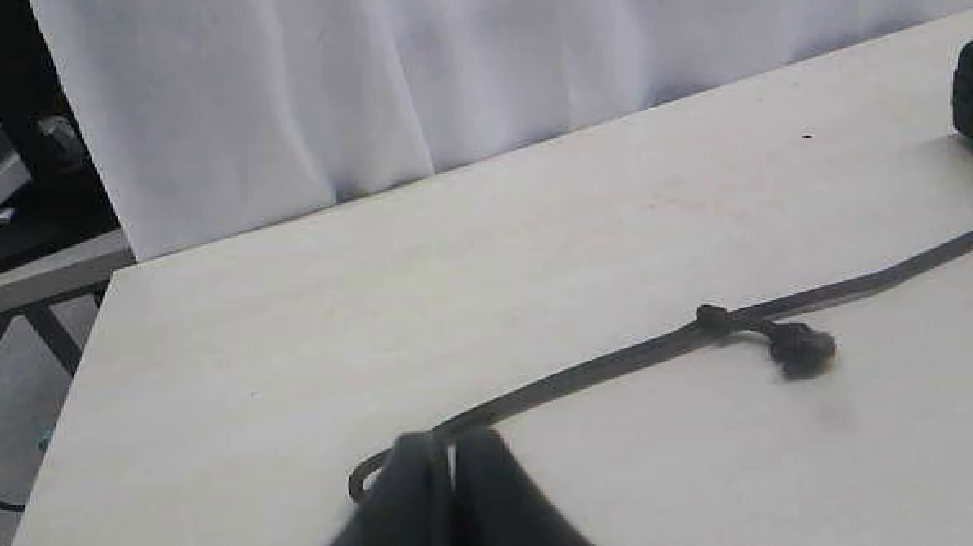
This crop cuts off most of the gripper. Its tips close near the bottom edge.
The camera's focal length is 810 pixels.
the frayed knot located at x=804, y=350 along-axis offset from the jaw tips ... 26.0 centimeters.
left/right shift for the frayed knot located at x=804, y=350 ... 17.2 centimeters to the right.
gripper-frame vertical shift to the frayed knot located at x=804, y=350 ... 8.3 centimeters down.
